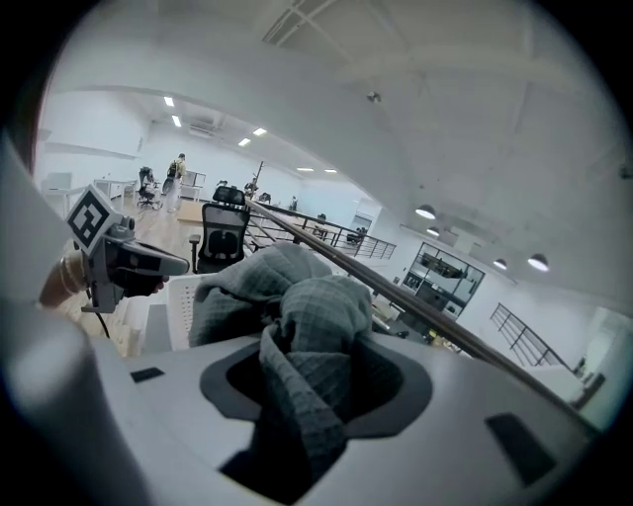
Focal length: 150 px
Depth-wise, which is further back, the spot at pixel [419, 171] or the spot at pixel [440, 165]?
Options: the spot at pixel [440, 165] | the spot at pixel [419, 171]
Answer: the spot at pixel [419, 171]
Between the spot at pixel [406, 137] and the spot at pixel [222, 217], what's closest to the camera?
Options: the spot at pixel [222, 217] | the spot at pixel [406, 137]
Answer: the spot at pixel [222, 217]
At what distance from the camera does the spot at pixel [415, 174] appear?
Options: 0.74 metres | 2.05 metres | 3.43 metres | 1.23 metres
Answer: 3.43 metres
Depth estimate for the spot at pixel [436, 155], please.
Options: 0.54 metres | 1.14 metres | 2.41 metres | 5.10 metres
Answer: 2.41 metres
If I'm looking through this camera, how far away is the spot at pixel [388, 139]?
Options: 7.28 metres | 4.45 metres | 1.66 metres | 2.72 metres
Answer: 2.72 metres
